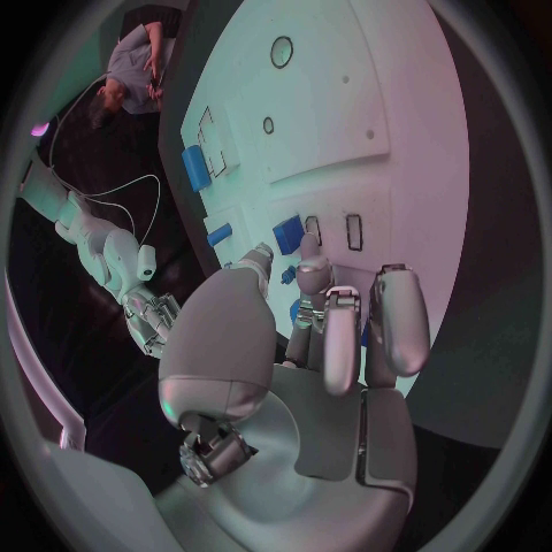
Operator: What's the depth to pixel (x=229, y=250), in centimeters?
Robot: 26
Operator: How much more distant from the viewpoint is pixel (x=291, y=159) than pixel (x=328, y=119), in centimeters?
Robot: 3
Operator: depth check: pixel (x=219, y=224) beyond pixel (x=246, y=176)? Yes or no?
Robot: yes
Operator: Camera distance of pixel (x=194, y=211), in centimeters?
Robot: 35
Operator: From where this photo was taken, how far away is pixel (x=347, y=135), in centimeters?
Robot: 8
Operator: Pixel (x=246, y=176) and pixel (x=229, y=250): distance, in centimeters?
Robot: 12
